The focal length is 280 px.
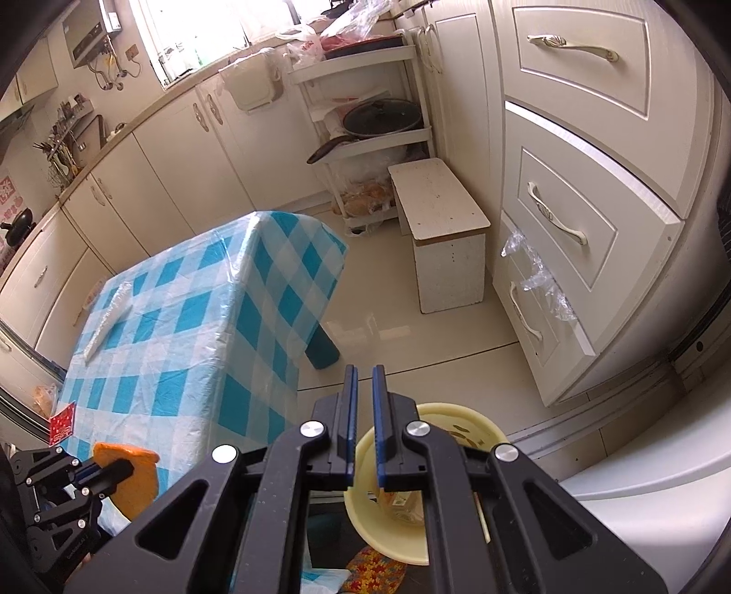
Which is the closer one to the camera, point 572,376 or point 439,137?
point 572,376

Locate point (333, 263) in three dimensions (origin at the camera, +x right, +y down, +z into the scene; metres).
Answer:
(-0.072, -0.094, 0.618)

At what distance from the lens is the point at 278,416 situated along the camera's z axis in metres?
0.372

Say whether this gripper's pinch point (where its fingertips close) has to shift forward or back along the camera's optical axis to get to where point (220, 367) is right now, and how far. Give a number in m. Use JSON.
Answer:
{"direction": "forward", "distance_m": 0.126}

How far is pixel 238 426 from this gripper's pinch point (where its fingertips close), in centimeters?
21.4

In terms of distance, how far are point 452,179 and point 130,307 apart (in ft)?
2.556

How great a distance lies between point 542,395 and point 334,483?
21.01 inches

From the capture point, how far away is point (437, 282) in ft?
2.153

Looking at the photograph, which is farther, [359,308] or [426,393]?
[359,308]

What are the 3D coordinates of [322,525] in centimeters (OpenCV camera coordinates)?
(-8.2, 41.4, 40.6)

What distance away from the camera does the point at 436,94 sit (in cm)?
58.6

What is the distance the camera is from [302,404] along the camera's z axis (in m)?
0.660

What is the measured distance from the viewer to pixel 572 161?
22.5 centimetres

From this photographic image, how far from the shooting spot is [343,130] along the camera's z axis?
0.829 m

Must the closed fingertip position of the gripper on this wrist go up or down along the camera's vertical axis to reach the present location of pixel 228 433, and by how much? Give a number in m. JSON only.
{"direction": "down", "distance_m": 0.093}

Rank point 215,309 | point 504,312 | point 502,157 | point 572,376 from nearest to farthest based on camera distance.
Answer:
point 215,309
point 572,376
point 502,157
point 504,312

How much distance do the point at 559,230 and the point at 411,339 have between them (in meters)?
0.467

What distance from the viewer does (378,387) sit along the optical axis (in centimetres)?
10.4

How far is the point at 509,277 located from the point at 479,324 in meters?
0.193

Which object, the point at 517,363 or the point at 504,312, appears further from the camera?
the point at 504,312

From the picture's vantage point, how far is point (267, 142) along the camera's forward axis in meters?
0.905

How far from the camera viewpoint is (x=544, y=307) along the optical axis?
39.3 cm

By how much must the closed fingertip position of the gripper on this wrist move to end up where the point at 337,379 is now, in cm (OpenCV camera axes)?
(-7.2, 14.6, 55.5)

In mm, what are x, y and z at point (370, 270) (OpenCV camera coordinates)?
(16, -111, 884)

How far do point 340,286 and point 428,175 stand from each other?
42.6 centimetres

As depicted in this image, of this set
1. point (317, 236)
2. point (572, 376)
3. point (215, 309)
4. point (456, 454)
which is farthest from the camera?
point (317, 236)

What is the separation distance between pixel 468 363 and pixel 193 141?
49.02 inches
